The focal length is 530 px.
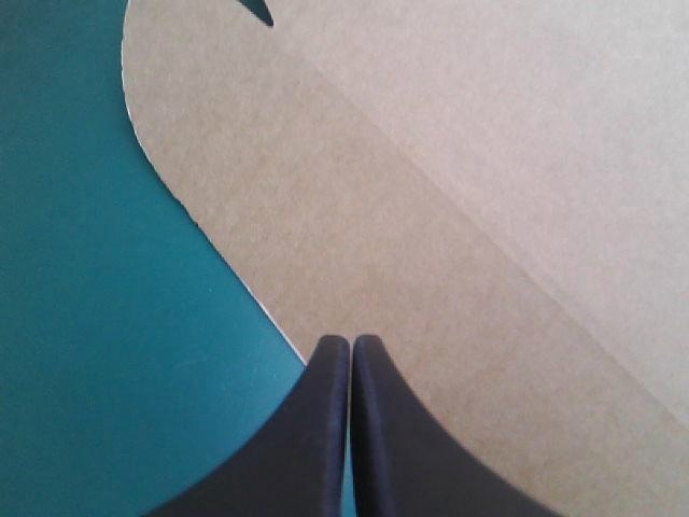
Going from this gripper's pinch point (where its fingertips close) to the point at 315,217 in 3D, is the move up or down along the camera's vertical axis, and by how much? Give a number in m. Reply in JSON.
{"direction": "up", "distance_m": 0.040}

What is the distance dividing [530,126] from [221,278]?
17.0 centimetres

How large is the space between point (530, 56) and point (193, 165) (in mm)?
186

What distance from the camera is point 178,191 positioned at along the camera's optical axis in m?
0.278

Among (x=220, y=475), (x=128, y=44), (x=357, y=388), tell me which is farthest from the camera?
(x=128, y=44)

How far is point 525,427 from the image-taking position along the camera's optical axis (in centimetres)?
22.1

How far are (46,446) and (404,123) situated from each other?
0.229 m

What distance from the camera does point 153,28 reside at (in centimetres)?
31.5

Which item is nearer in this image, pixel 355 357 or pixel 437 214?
pixel 355 357

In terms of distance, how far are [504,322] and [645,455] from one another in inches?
2.85

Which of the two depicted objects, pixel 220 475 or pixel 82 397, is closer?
pixel 220 475

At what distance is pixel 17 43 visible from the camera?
1.073 feet

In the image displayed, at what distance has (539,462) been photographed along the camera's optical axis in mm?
216

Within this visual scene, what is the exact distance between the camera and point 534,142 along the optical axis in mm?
263

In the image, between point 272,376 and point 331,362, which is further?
point 272,376

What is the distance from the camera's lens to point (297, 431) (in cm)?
7.9

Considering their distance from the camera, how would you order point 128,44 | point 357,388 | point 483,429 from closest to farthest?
point 357,388 → point 483,429 → point 128,44

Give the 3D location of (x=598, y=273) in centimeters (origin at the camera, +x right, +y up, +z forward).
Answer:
(11.3, -1.8, 23.9)

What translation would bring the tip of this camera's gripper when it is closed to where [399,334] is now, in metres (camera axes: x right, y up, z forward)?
(0.024, -0.013, 0.117)

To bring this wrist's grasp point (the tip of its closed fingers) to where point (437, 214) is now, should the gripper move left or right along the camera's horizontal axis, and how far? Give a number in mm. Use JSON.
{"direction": "right", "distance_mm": 44}

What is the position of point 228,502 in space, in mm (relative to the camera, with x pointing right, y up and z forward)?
(-13, -30, 60)

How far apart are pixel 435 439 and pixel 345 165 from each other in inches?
8.04

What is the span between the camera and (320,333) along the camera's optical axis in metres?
0.244

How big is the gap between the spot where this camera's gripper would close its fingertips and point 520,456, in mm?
132

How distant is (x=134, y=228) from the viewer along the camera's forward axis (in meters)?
0.275

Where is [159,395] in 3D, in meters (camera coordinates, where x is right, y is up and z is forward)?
(-0.084, -0.074, 0.245)

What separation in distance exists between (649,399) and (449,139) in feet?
0.474
